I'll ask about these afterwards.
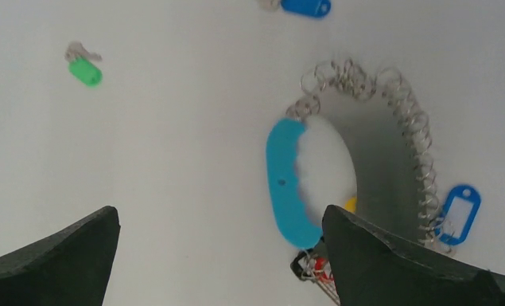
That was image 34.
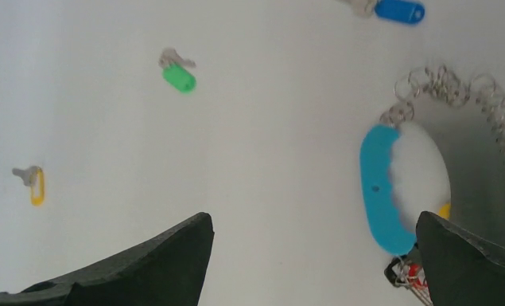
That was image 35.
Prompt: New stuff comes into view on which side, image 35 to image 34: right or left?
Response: Right.

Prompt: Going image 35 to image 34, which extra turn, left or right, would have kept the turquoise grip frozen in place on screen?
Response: Left.

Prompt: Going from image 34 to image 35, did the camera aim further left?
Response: Yes.

